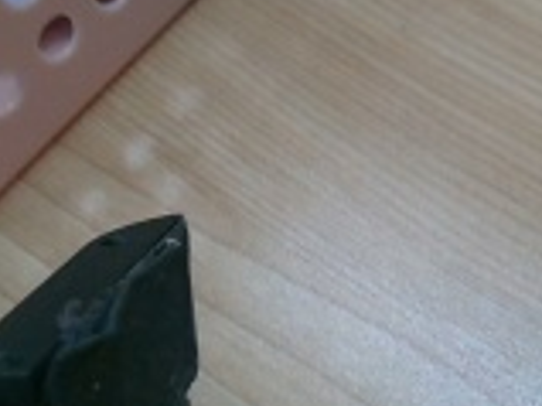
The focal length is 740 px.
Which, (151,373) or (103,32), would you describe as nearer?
(151,373)

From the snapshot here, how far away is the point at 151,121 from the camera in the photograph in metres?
0.170

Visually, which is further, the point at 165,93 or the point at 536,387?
the point at 165,93

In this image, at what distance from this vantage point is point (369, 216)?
14.9 centimetres

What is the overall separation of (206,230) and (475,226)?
2.13 inches

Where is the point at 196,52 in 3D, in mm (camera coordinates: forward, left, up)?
(176, 16, 34)

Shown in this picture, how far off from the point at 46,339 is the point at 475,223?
0.094 m

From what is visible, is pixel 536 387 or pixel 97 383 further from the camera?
pixel 536 387

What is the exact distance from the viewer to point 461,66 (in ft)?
0.528

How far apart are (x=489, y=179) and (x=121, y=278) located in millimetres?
90

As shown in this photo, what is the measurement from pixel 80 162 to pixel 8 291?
0.030 meters

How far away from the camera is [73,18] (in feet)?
0.505

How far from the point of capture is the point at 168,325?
89 millimetres

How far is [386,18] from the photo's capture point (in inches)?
6.71

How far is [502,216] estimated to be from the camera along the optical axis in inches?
5.63

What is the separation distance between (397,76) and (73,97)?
6.9 cm

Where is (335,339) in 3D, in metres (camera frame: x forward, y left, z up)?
(0.139, -0.012, -0.026)

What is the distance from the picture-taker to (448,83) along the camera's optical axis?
159 millimetres

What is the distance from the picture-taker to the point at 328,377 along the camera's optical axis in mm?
136

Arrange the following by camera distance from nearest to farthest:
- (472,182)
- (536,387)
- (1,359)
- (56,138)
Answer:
1. (1,359)
2. (536,387)
3. (472,182)
4. (56,138)

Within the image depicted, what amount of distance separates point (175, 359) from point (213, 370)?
0.169 ft

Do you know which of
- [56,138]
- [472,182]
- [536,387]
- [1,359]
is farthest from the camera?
[56,138]

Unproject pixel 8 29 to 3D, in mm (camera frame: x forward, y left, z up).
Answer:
(144, 46, 31)
